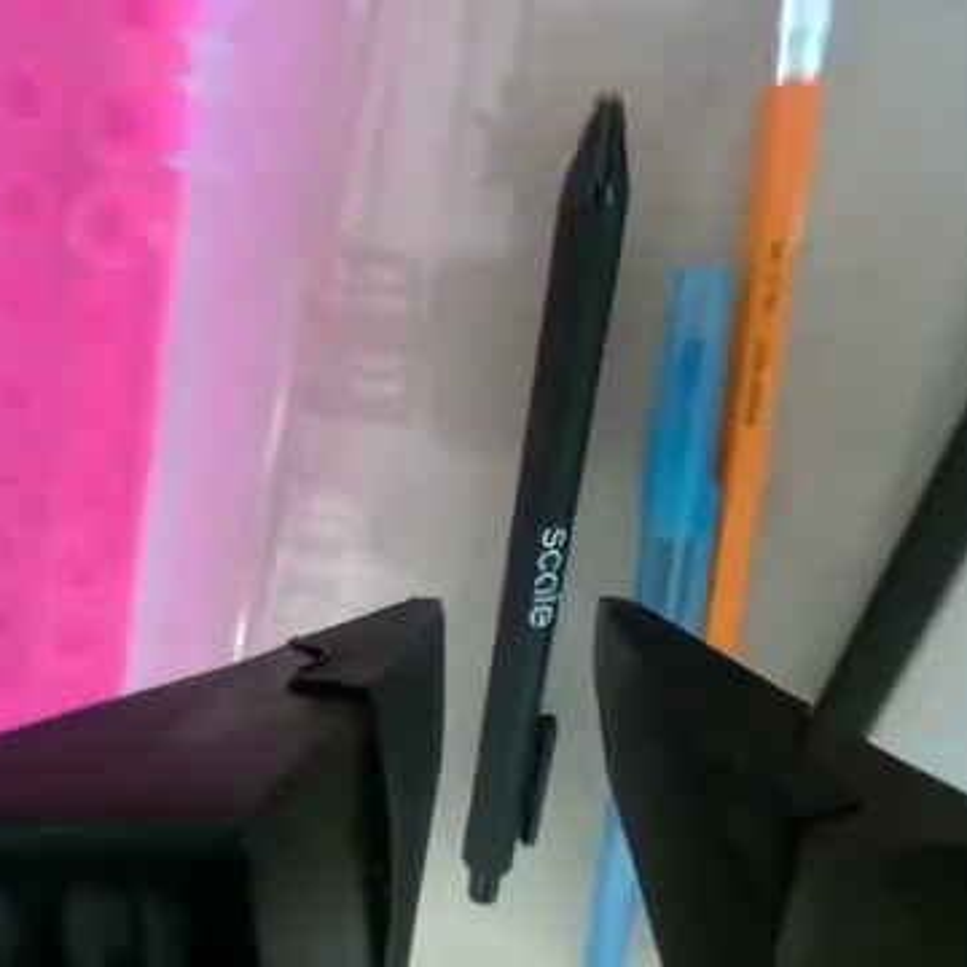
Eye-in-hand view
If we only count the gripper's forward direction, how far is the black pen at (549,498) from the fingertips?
Around 3.4 cm to go.
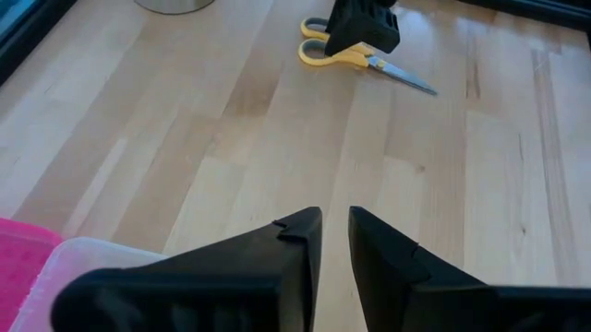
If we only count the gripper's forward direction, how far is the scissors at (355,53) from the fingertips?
Around 31.7 cm to go.
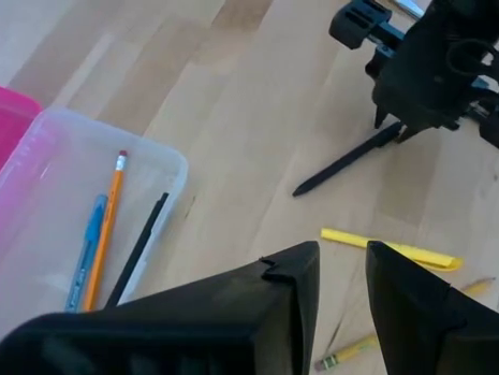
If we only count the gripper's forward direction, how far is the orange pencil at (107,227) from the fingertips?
Around 17.6 cm to go.
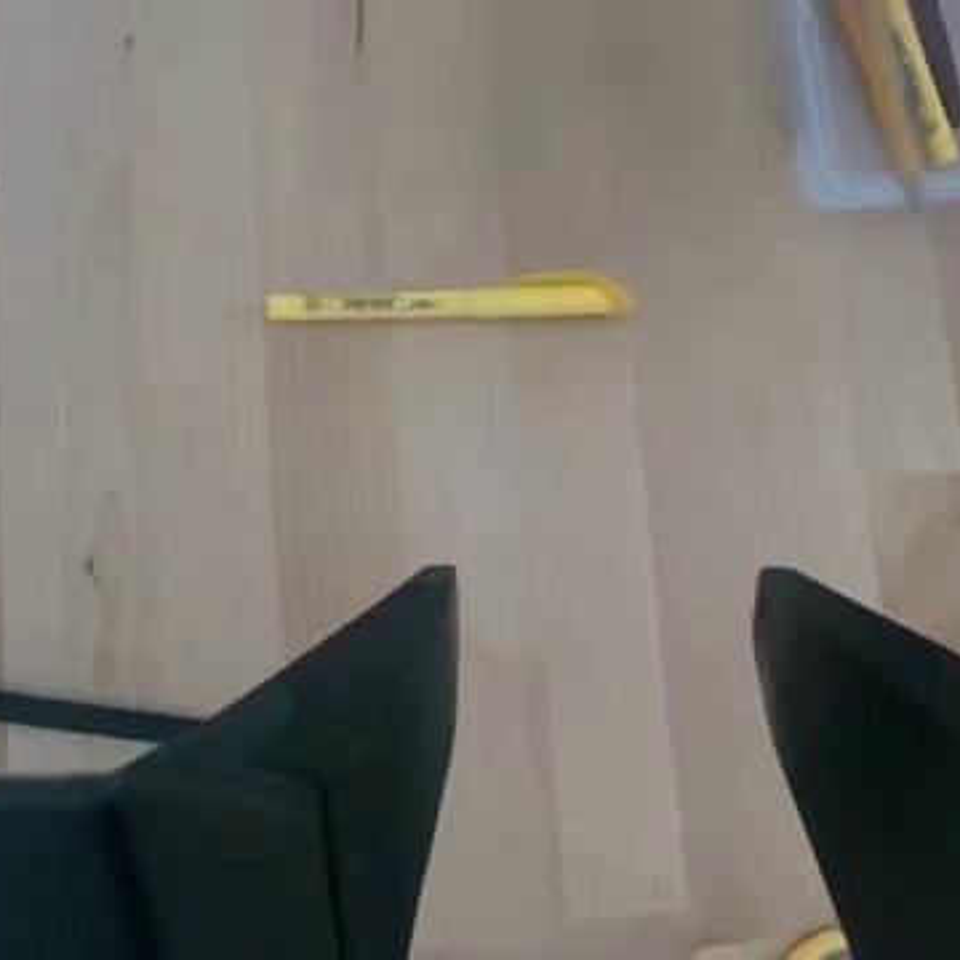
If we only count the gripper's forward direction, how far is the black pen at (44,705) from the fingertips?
Around 14.7 cm to go.
